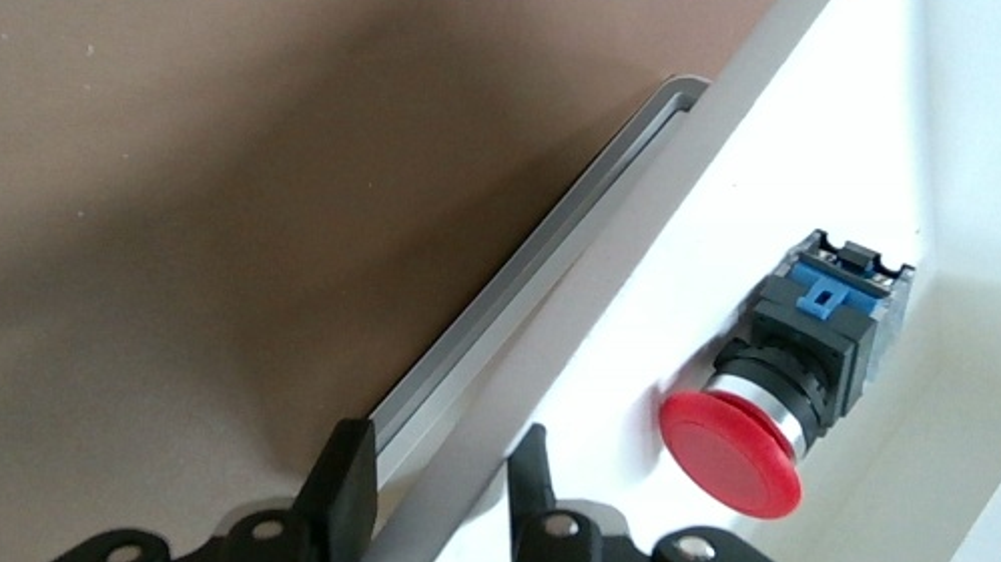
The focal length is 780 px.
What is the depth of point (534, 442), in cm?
14.8
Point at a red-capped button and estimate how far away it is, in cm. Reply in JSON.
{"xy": [719, 438], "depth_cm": 21.1}
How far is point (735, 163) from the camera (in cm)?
21.1
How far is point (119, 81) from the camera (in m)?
0.230
